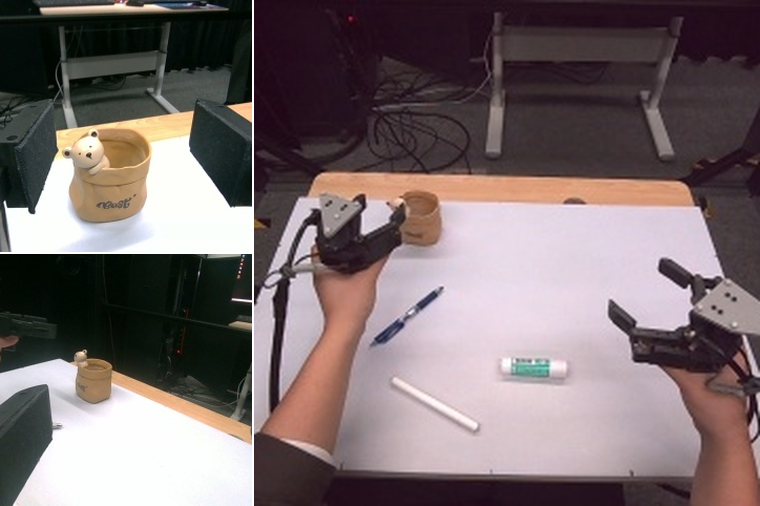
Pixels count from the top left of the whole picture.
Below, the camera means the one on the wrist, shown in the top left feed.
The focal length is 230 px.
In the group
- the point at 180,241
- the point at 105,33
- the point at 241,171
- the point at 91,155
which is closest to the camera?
the point at 241,171

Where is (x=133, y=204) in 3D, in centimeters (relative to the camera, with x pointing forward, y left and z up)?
(23.4, -0.8, -8.0)

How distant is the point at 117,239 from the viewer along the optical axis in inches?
9.00

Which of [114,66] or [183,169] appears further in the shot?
[114,66]

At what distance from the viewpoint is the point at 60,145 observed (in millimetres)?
374

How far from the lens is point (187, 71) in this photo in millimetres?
2496

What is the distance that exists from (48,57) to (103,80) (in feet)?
1.951

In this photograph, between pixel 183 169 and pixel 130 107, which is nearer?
pixel 183 169

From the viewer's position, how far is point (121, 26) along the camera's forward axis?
190.8cm

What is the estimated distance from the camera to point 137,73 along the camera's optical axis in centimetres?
235.8

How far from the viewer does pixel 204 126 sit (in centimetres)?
10.8

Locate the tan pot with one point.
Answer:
(111, 175)

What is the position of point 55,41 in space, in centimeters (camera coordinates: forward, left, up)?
(170.5, 54.4, 64.7)

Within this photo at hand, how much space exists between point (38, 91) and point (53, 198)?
1.613 meters

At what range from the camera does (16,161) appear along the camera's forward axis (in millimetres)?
73

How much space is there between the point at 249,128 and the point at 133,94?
76.72 inches

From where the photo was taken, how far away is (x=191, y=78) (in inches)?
92.28

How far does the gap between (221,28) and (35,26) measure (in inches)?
78.35
